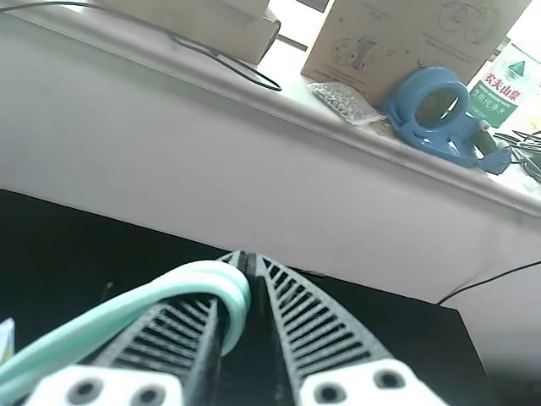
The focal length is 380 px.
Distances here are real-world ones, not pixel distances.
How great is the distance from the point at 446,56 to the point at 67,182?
52.0 centimetres

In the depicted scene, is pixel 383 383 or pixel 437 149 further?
pixel 437 149

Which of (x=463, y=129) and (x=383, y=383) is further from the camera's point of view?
(x=463, y=129)

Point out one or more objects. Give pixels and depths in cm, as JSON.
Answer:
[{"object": "white ledge", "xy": [194, 69], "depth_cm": 41.7}, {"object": "blue tape dispenser", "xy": [439, 118], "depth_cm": 52.4}]

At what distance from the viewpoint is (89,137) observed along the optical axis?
1.548 feet

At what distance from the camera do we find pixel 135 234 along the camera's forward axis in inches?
21.78

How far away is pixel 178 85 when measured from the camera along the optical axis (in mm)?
432

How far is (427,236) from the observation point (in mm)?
574

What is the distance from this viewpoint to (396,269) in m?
0.621

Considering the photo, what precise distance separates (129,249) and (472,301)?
57.9cm

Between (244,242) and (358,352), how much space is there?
0.493 m

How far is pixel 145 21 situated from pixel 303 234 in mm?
341

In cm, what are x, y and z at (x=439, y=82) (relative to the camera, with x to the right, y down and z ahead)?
(19.5, -14.8, 46.9)

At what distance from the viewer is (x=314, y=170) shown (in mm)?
503

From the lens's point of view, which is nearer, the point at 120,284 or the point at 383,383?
the point at 383,383

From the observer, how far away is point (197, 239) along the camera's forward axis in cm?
57.3

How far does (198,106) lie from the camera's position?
0.451m

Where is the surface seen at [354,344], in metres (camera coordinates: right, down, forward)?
(0.018, 0.034, 0.092)
